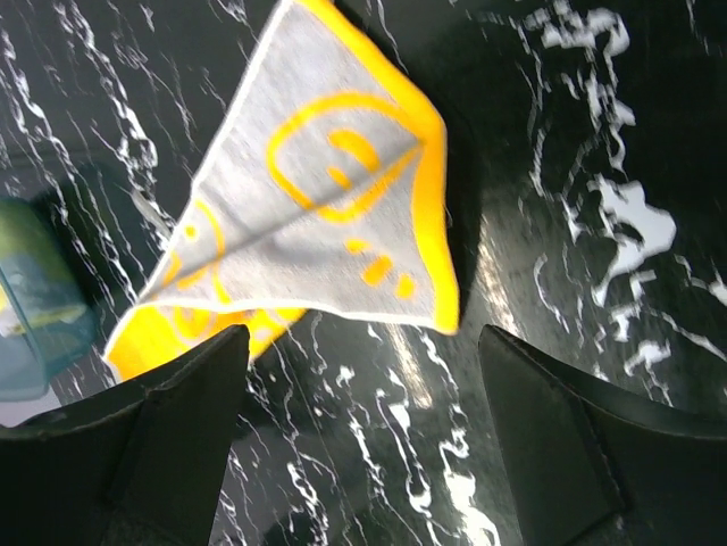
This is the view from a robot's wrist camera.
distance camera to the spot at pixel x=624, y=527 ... 7.0 centimeters
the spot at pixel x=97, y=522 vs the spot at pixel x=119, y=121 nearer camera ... the spot at pixel x=97, y=522
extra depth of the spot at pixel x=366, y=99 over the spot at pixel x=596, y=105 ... 5.3 centimeters
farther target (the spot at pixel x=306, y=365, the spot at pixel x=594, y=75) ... the spot at pixel x=306, y=365
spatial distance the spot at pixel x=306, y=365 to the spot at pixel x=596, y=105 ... 25.4 centimeters
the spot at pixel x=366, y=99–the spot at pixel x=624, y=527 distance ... 21.6 centimeters
